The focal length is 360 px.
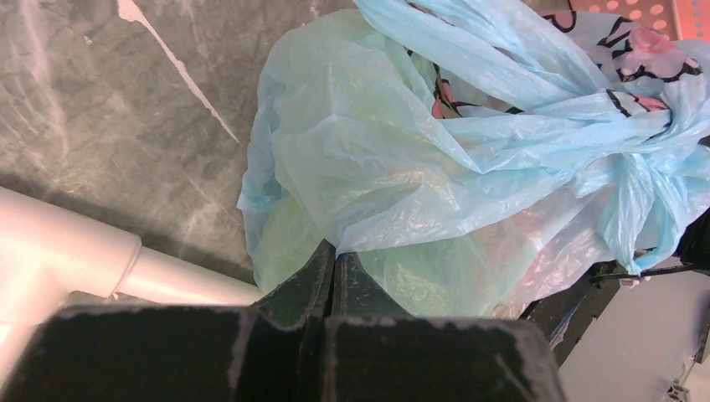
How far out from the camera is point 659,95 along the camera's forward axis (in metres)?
0.152

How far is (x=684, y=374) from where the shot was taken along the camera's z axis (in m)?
0.729

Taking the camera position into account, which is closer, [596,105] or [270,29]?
[596,105]

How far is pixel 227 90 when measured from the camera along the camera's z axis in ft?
0.702

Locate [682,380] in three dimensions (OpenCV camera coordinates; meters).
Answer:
(0.665, 0.359, 0.725)

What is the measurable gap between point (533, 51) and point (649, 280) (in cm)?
57.9

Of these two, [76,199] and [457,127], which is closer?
[457,127]

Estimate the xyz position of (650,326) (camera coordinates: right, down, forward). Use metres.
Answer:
(0.497, 0.206, 0.598)

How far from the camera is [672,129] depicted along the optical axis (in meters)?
0.149

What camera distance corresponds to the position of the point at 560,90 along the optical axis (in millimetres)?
150

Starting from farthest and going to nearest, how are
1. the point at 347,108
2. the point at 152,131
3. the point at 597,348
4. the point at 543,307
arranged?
the point at 597,348 > the point at 543,307 > the point at 152,131 > the point at 347,108

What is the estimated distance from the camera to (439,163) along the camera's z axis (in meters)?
0.144

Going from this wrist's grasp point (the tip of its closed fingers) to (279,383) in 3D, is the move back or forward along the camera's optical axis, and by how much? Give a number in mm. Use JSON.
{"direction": "back", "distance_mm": 100}

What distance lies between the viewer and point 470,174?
14.5 cm

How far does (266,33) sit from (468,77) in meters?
0.133

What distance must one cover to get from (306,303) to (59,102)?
0.591 feet

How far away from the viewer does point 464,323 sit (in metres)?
0.033

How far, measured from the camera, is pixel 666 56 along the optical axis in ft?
0.514

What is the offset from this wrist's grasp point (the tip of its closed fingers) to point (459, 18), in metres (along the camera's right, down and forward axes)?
(0.051, -0.096, 0.003)

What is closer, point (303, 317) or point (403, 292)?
point (303, 317)

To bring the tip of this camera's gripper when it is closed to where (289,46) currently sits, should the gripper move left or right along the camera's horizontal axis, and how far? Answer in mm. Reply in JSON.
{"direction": "left", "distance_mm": 22}

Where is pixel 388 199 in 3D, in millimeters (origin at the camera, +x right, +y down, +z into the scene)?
(13, -1, 136)

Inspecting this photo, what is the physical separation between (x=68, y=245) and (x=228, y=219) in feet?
0.271

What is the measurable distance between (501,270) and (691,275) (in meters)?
0.733

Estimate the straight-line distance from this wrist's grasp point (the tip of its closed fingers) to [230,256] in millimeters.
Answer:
111

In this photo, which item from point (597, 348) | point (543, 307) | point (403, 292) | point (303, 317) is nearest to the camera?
point (303, 317)

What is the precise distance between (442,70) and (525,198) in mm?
70
